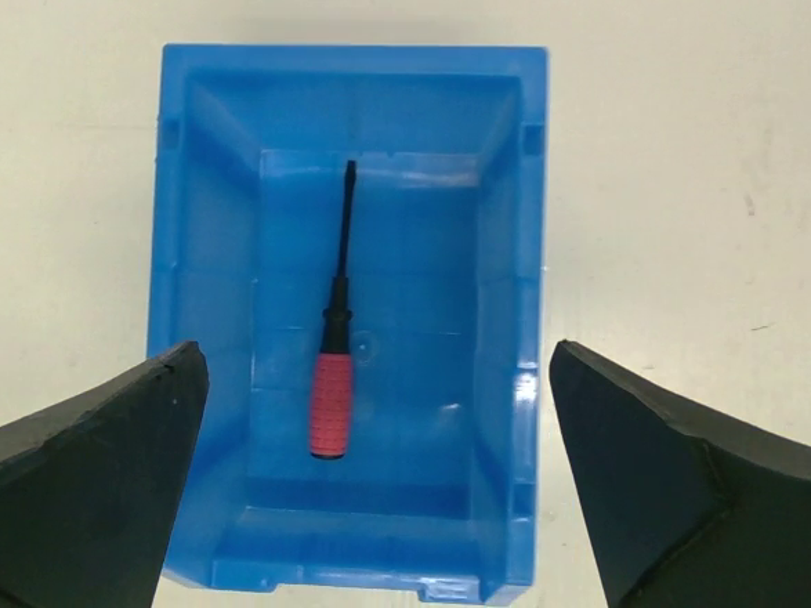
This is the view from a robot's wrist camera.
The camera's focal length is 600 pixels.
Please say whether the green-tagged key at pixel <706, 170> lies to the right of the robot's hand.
This photo doesn't show any green-tagged key.
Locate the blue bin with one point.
<178, 221>
